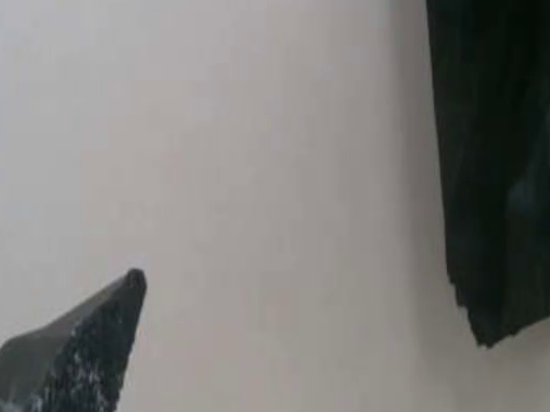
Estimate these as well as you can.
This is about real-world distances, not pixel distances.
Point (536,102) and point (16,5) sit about 365 mm from each other.
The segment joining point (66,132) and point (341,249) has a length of 219 mm.
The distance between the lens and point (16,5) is 400 mm.
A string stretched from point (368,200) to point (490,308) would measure 111 mm.
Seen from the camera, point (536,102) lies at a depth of 308 mm.
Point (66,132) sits 408 mm from the camera.
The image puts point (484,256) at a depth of 334 mm.
